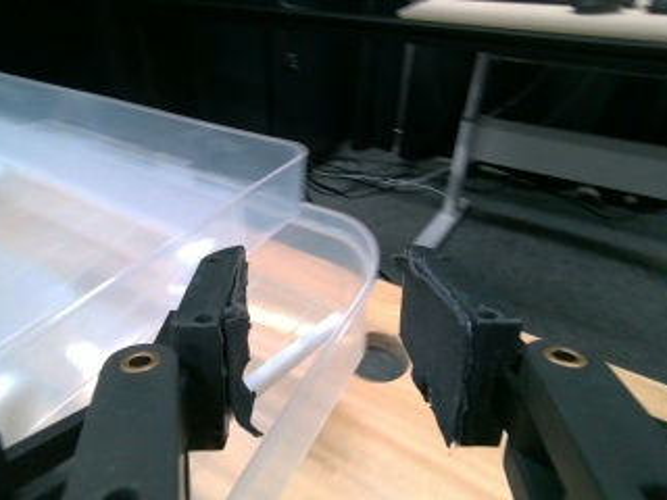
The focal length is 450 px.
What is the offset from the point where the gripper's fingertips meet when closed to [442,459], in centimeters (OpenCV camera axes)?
(6.8, 12.2, 17.1)

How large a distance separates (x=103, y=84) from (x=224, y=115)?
413 millimetres

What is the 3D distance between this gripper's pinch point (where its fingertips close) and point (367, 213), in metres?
1.627

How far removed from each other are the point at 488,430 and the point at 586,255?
5.545 feet

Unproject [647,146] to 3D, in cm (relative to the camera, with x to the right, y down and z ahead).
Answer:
(88.0, -29.2, 136.7)

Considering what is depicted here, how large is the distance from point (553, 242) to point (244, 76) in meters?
1.184

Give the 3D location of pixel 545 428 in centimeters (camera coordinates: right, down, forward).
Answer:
(2.8, 2.4, 6.3)

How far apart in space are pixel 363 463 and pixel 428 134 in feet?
6.194

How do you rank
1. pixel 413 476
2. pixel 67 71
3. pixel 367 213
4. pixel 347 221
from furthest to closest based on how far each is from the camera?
1. pixel 367 213
2. pixel 67 71
3. pixel 413 476
4. pixel 347 221

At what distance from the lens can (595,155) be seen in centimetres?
141.6

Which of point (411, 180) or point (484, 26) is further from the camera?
point (411, 180)

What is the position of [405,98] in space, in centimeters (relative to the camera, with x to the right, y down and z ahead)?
(29.9, -64.3, 196.4)

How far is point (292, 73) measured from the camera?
1.507 meters

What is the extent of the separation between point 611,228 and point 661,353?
0.580 meters

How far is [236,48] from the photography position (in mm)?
1421

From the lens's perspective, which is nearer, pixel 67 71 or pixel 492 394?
pixel 492 394

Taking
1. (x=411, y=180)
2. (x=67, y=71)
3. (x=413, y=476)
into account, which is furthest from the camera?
(x=411, y=180)

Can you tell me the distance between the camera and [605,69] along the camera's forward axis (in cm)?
86.7

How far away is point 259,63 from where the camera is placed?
142.2 centimetres

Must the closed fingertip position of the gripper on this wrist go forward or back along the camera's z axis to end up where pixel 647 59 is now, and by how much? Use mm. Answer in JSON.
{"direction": "forward", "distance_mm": 717}

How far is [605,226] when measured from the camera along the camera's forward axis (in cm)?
171.3

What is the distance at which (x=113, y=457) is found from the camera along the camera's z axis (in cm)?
4.8

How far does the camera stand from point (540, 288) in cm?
143.5

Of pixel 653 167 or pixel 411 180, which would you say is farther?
pixel 411 180

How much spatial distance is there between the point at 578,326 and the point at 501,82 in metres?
0.876

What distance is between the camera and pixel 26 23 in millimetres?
1081

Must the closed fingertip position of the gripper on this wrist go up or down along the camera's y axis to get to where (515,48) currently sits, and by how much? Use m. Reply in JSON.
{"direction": "up", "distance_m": 0.391}
